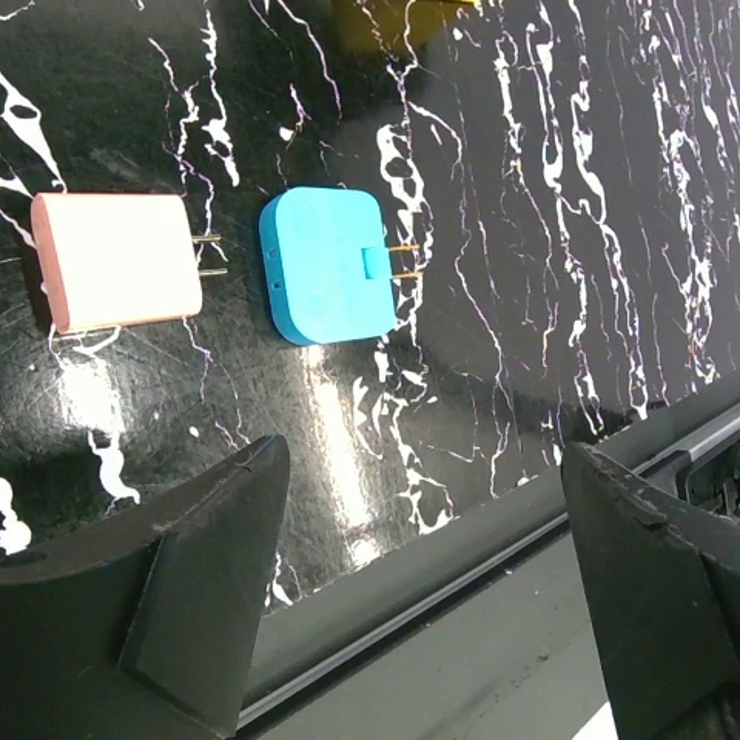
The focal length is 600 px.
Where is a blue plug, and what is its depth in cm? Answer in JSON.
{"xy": [327, 285], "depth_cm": 25.0}
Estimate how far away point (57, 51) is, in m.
0.202
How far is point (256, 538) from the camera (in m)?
0.122
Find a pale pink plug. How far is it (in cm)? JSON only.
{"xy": [116, 259], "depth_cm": 19.0}
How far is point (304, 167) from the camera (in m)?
0.264
